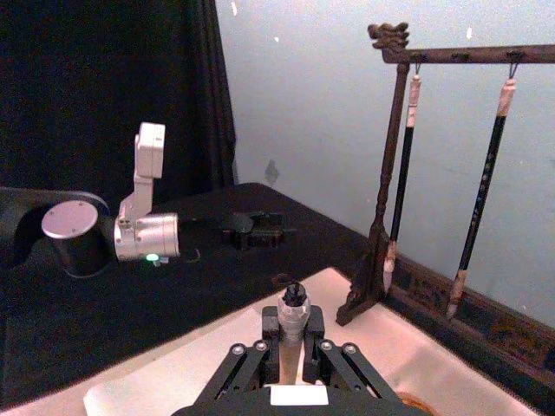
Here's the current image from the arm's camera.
**Question:** Find the depth of the white end cap near (294, 317).
**Answer:** 142 mm

**Question:** Which of the surface at (408, 22) and the surface at (83, 76) is at the front, depth-wise?
**Answer:** the surface at (408, 22)

**Question:** Let me know how far beyond the surface at (88, 208) the surface at (332, 296) sits along the viewing direction.
**Answer:** 123 mm

**Question:** Give me the range from the camera to the surface at (117, 331).
**Answer:** 474 mm

**Question:** Find the distance between the surface at (355, 177) and the camera.
**Answer:** 678 mm

**Question:** Estimate how far from the lens the surface at (119, 326) is.
**Answer:** 482 mm

**Question:** Judging from the image, how far is the surface at (119, 326) from the white end cap near (294, 317)?
**Answer:** 428 mm

**Question:** If you stretched a string from the surface at (408, 22) straight to the surface at (332, 296), how long would it be?
**Answer:** 426 mm

